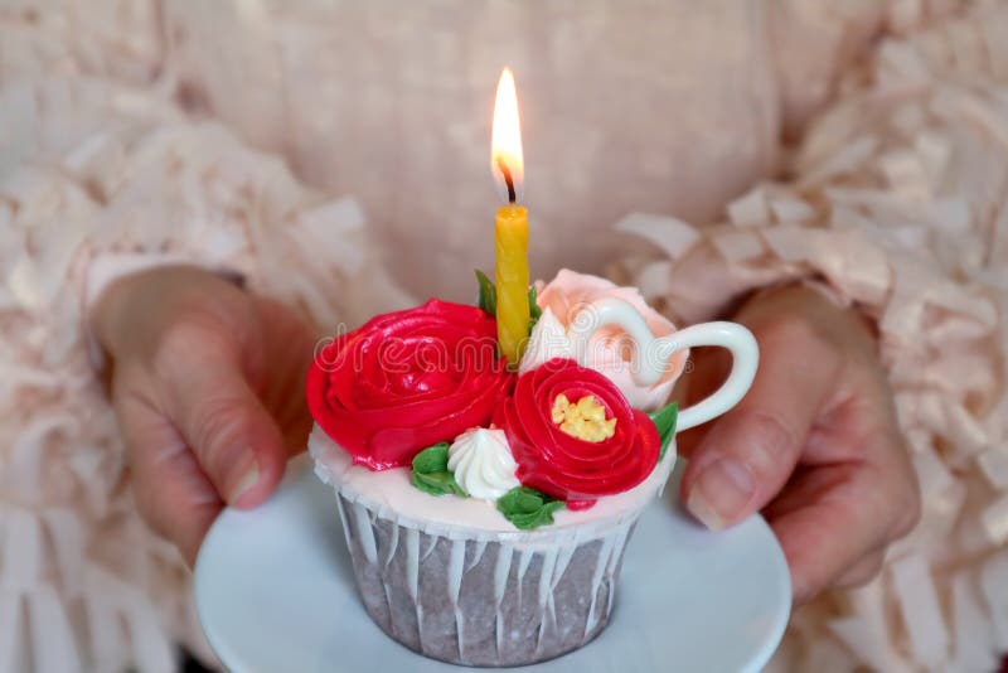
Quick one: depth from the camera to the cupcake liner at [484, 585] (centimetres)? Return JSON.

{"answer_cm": 29.2}

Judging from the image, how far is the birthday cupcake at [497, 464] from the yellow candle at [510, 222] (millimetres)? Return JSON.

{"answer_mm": 46}

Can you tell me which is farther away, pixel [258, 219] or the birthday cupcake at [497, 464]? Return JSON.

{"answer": "pixel [258, 219]"}

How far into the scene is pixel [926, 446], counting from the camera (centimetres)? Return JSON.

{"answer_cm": 38.4}

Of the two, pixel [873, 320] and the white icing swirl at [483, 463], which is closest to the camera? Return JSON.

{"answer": "white icing swirl at [483, 463]"}

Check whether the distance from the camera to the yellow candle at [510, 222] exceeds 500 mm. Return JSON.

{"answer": false}

